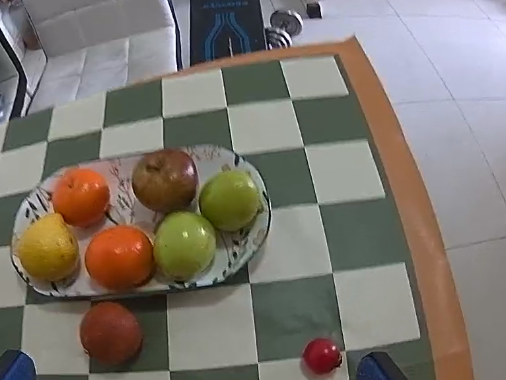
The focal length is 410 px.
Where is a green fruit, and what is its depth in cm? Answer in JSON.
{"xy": [231, 201], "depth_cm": 35.4}
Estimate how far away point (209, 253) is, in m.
0.350
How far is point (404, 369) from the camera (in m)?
0.312
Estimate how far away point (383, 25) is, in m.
1.502
